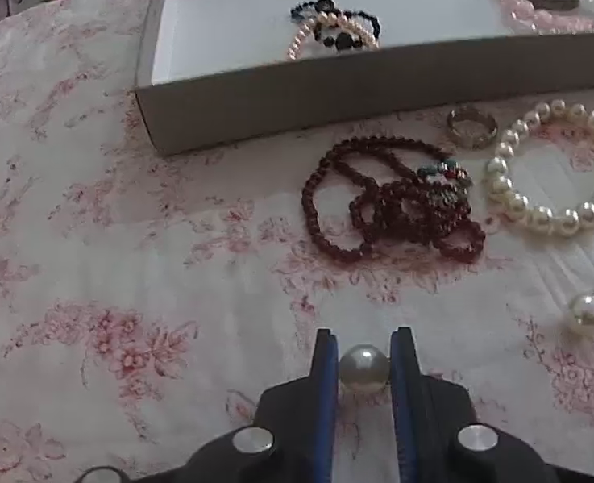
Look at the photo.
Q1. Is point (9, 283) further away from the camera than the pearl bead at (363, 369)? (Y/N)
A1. Y

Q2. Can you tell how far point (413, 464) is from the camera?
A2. 7.2 centimeters

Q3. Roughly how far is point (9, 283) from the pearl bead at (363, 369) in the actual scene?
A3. 13.6 centimeters

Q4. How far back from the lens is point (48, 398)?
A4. 13.7 centimeters

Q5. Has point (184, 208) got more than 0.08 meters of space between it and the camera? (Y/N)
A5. Y

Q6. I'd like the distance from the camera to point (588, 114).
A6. 18.5 centimeters

